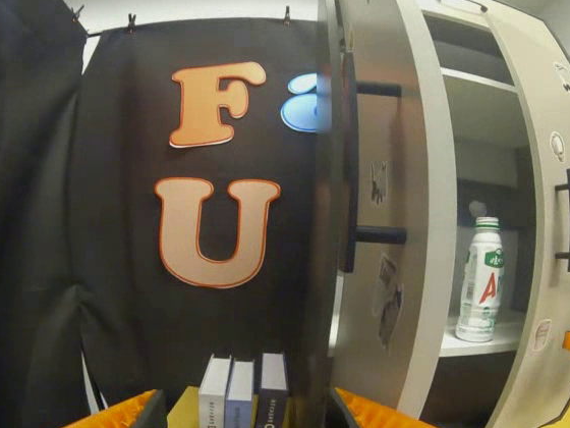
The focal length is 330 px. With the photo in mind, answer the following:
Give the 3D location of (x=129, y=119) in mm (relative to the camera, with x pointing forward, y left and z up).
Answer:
(828, 436, 319)

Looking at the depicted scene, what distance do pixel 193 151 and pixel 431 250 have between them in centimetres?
78.2

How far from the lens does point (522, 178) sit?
641mm

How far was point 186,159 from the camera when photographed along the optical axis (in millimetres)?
821

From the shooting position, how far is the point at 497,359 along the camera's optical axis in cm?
57.9

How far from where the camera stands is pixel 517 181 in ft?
2.166

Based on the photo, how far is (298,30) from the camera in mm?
929

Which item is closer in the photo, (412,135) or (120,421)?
(120,421)

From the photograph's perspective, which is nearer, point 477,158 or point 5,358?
point 5,358

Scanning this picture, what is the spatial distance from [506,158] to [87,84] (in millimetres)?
1182

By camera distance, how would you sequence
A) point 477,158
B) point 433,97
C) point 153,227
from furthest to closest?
1. point 153,227
2. point 477,158
3. point 433,97

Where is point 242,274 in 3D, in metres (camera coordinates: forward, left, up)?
(0.789, 0.104, -0.170)

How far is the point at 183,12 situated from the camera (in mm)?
956

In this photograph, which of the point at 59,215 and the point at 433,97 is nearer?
the point at 433,97

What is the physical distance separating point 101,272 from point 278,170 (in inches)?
21.50

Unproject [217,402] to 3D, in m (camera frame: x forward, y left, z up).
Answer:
(0.326, 0.076, -0.257)

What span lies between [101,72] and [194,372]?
1.046 m

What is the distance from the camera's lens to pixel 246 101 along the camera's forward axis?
0.854m

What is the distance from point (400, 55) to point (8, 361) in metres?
0.831

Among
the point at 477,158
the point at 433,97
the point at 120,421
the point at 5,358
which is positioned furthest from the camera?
the point at 477,158

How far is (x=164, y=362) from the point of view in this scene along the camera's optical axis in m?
0.750

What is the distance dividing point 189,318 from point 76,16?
3.627 feet

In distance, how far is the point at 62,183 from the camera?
682 mm
